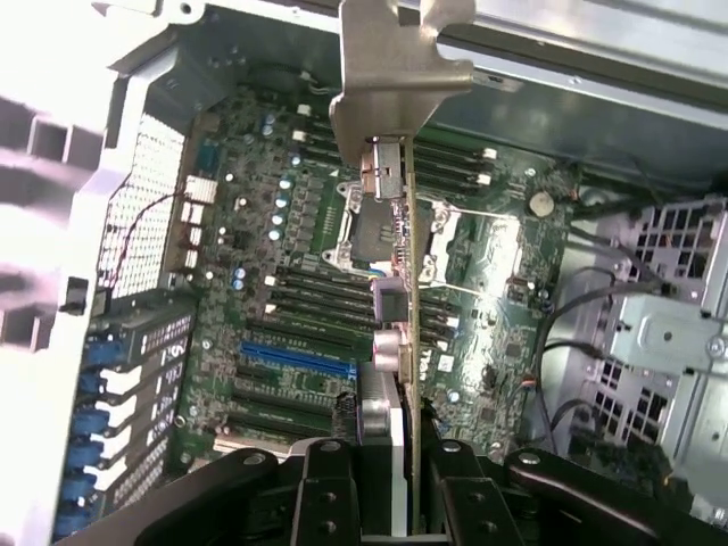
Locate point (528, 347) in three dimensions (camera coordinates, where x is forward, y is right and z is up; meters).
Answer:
(0.374, 0.138, -0.058)

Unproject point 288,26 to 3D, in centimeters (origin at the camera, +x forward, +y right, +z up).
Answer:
(21.6, -3.6, 12.3)

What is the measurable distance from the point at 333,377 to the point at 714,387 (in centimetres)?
27.2

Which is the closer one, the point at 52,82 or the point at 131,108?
the point at 131,108

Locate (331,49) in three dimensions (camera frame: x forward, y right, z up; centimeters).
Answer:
(23.9, -1.7, 12.3)

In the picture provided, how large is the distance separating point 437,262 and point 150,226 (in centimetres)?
21.2

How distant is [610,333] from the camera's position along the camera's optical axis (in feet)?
0.976

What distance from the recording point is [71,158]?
1.098ft

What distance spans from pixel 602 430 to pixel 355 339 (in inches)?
8.57

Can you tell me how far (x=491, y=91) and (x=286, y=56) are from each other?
0.416 ft

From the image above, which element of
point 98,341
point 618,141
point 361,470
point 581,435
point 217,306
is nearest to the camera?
point 361,470

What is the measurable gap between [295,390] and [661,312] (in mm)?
275

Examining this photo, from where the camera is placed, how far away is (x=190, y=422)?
1.231ft

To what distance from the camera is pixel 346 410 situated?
0.458 feet

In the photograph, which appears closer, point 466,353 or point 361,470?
point 361,470

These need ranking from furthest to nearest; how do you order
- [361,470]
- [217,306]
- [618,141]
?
[217,306], [618,141], [361,470]

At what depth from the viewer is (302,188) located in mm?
360

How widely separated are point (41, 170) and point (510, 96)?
0.371 m

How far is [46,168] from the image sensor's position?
0.369m

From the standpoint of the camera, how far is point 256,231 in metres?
0.363

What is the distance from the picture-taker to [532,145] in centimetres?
34.7

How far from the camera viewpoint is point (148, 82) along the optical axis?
22.3cm

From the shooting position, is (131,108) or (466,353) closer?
(131,108)
